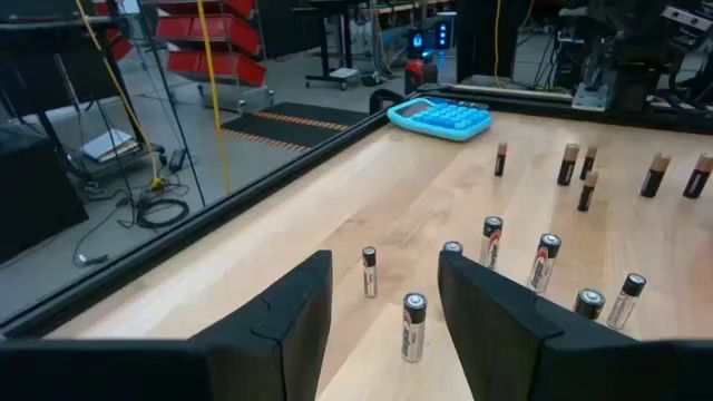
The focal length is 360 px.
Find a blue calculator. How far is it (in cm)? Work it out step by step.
Location: (451, 120)
Edges: (388, 112), (489, 125)
Span in pixels = √((489 − 388)² + (125 − 112)²) = 102 px
Physical span ≈ 17.0 cm
Depth = focal length × physical span / span in pixels = 360 × 17.0 / 102 = 60.0 cm
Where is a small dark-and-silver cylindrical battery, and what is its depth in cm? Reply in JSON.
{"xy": [635, 282], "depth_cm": 23.3}
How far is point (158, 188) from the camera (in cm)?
238.7
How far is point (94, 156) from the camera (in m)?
2.392
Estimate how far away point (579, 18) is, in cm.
97.1
